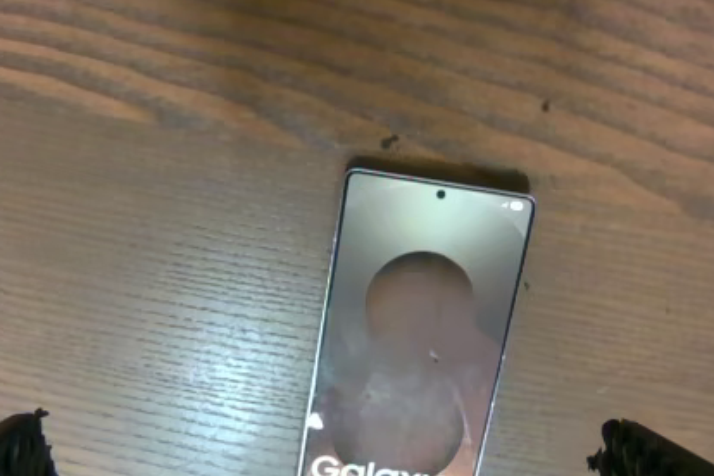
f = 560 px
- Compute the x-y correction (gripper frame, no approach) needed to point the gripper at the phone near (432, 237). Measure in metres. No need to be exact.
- 0.04 metres to the right / 0.02 metres down
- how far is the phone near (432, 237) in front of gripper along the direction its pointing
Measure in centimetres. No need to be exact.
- About 13 centimetres
